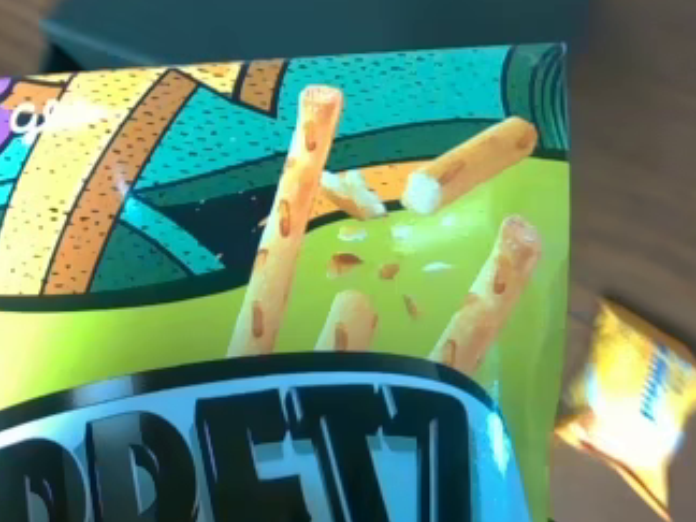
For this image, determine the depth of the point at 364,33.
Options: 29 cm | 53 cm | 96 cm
29 cm
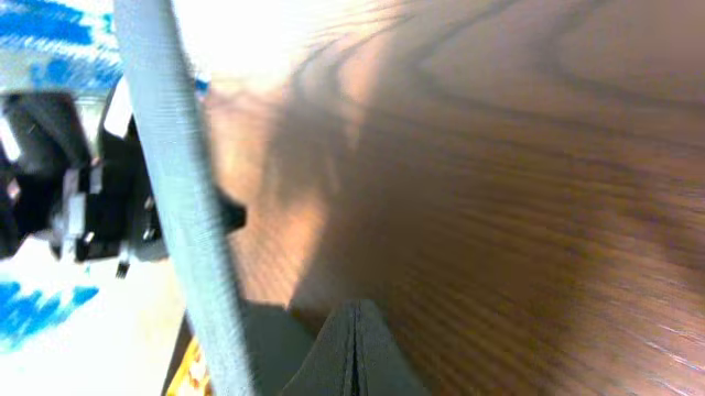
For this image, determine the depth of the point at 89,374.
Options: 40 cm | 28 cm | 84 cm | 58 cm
84 cm
